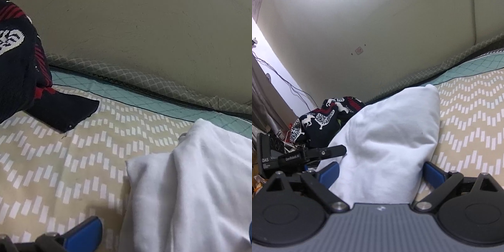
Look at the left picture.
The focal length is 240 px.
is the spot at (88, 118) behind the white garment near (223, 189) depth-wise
Yes.
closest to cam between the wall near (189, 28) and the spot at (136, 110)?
The spot at (136, 110).
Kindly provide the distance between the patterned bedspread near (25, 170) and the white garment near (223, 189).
14.9 centimeters.
